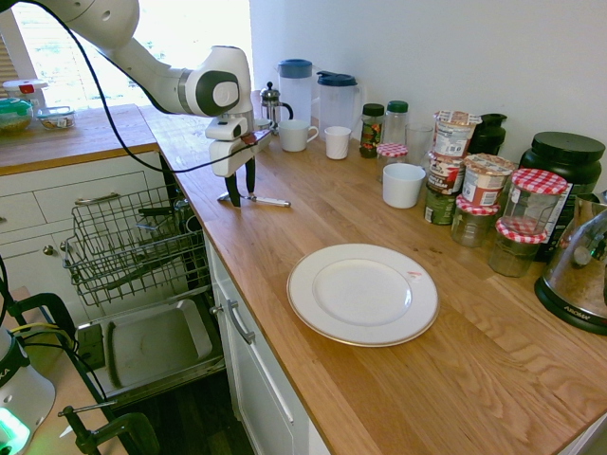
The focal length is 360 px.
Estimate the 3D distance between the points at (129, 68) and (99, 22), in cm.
17.0
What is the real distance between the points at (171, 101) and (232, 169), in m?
0.182
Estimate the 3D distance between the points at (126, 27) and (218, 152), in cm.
28.9
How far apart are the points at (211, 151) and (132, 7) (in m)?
0.305
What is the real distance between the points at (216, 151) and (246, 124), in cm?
8.9
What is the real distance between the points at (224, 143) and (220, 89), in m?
0.114
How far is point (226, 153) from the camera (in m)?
0.767
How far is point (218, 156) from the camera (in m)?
0.775
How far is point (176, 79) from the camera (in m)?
0.695
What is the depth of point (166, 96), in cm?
71.5
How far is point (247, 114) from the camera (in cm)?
79.3
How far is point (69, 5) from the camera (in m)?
0.466
